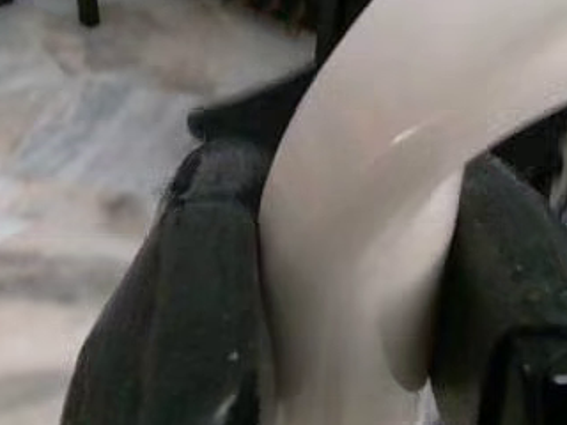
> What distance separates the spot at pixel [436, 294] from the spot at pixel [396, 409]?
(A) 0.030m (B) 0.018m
B
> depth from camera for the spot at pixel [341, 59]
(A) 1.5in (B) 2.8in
B
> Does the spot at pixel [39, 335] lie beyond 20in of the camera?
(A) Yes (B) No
A
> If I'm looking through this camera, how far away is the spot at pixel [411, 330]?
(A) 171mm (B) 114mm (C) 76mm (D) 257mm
C
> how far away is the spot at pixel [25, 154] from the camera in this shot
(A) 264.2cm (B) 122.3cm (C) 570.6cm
B
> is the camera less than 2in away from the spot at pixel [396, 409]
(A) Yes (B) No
B
